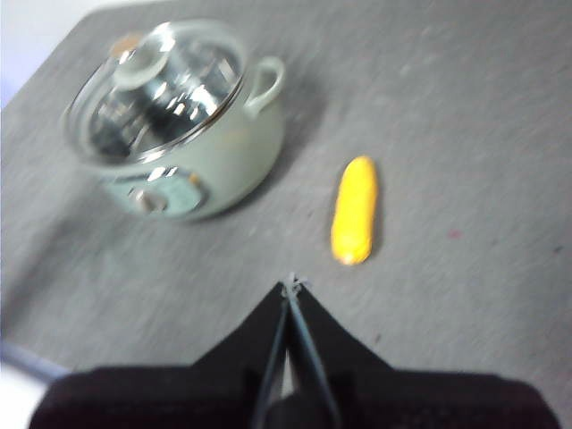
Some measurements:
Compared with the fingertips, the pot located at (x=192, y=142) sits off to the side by 10.1 cm left.
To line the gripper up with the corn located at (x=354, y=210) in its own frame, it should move 6.5 cm right and 7.7 cm down.
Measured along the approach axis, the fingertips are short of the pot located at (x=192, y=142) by 29.2 cm.
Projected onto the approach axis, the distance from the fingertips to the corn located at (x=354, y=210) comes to 27.7 cm.
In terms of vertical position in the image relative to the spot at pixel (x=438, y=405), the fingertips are further up.
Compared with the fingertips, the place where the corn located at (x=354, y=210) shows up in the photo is higher.
